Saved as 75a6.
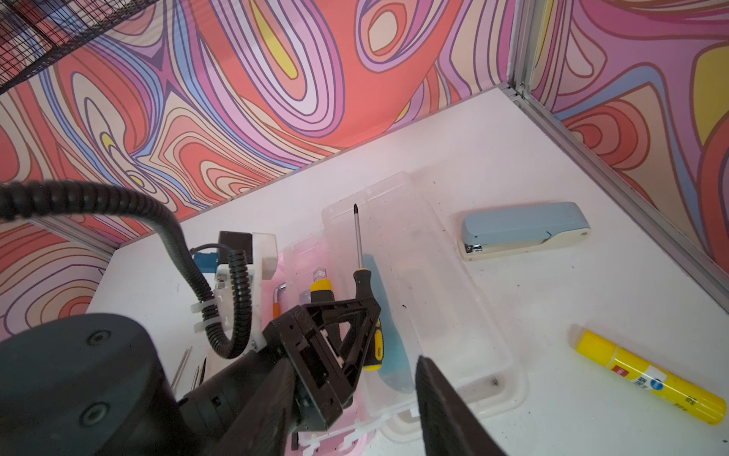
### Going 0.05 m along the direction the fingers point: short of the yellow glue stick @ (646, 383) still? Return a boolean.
True

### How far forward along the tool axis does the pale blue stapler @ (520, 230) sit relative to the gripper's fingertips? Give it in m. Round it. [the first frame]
0.23

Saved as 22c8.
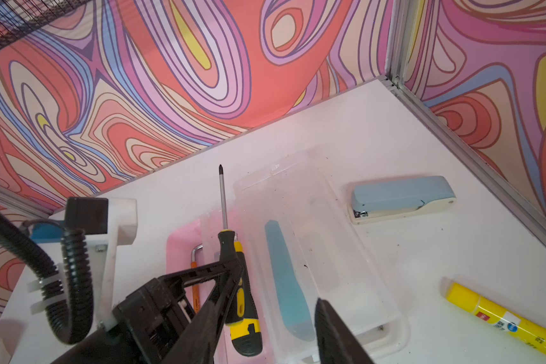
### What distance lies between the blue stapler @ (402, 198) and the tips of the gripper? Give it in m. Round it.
0.32

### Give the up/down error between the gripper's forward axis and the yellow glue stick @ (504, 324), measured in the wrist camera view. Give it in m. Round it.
0.15 down

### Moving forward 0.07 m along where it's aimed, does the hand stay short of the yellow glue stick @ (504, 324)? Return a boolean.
True

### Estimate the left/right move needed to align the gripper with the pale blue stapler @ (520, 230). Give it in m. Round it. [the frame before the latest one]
0.22 to the right

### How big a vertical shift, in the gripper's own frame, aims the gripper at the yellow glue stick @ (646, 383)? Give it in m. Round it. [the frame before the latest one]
0.14 down

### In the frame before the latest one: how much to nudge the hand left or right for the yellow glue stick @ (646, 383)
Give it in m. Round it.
0.28 to the right

